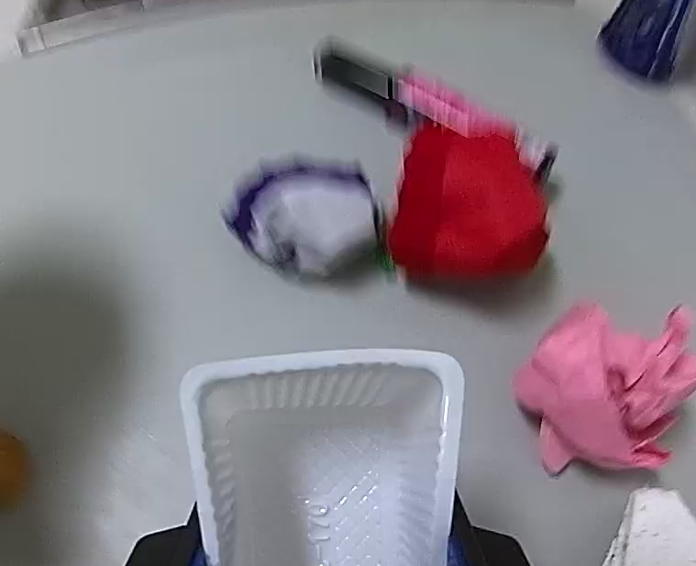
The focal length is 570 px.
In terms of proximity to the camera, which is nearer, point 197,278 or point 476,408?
point 476,408

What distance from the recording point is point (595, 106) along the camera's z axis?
29.4 cm

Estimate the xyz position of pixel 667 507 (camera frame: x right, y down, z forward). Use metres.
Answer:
(0.109, 0.072, 0.156)

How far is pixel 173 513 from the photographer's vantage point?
171 millimetres

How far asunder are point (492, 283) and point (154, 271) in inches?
5.41

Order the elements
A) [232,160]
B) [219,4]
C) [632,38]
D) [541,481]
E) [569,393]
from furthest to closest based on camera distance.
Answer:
[219,4] → [632,38] → [232,160] → [541,481] → [569,393]

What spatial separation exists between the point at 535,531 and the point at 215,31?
0.309m

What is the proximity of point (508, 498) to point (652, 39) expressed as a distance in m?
0.287

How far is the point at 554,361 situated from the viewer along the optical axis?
0.532ft

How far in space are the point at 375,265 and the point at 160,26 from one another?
0.718ft

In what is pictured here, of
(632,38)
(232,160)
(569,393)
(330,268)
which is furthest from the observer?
(632,38)

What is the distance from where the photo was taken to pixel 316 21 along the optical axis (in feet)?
1.046

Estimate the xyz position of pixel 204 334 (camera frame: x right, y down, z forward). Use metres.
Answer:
(-0.054, 0.019, 0.206)

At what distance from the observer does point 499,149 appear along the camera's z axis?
19.5 cm

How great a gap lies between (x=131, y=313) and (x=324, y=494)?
135 millimetres

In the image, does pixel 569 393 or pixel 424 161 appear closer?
pixel 569 393

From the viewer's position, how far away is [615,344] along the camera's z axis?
0.159 metres

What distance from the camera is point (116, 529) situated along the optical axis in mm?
166

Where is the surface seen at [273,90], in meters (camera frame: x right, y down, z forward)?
(-0.037, -0.101, 0.280)

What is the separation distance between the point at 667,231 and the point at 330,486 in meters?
0.228

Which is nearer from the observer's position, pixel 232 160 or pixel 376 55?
pixel 232 160

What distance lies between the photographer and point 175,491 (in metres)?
0.175

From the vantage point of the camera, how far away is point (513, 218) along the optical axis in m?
0.185
